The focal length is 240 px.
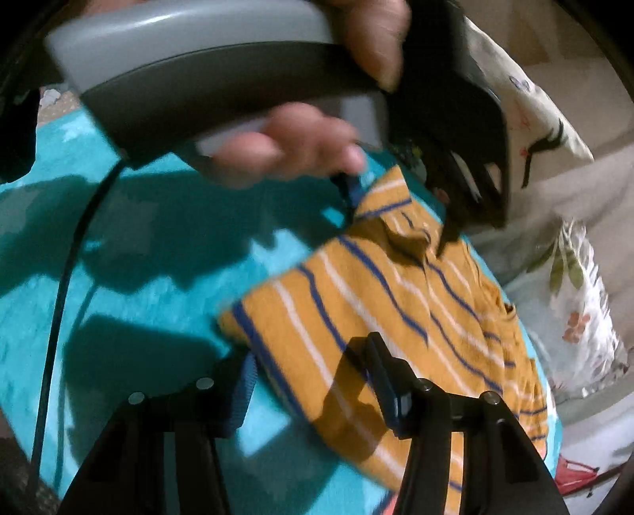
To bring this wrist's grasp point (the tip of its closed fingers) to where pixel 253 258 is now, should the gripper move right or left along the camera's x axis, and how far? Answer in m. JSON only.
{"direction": "left", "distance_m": 0.037}

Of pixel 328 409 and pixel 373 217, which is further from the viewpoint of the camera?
pixel 373 217

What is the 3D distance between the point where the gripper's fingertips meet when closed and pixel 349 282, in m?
0.036

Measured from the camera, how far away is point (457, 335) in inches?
6.45

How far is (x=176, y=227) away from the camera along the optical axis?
12.5cm

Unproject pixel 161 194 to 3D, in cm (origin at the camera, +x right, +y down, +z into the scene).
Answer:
(-9.8, -5.0, 12.9)

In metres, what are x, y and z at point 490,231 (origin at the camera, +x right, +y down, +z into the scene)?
(0.317, -0.071, 0.347)

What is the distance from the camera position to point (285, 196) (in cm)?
18.0

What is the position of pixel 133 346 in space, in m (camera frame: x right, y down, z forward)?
(-0.084, 0.035, 0.087)

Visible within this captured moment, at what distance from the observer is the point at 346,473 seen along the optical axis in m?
0.100

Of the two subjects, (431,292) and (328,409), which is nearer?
(328,409)

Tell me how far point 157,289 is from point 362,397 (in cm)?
11.6

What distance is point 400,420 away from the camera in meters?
0.064

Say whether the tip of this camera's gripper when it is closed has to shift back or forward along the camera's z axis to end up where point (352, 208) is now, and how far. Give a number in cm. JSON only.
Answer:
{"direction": "forward", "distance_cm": 6.2}

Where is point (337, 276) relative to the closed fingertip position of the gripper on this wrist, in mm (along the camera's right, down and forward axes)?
(12, -34, 5)

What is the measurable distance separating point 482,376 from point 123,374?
0.757 feet

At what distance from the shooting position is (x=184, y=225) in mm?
128

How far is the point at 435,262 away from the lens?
19.5cm

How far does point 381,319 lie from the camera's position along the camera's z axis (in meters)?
0.127

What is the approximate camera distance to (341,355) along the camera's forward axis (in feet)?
0.376

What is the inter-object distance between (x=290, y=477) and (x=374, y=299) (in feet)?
0.350

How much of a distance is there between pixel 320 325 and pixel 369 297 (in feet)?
0.109

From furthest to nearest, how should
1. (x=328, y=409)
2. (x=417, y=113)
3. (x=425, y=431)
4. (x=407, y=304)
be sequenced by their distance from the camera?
(x=407, y=304) > (x=328, y=409) > (x=417, y=113) > (x=425, y=431)

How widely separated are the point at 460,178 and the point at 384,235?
6.6 centimetres

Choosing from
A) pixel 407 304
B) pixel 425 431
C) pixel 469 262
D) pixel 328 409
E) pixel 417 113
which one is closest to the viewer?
pixel 425 431

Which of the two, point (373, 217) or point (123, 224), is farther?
point (373, 217)

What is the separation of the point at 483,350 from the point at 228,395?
0.609ft
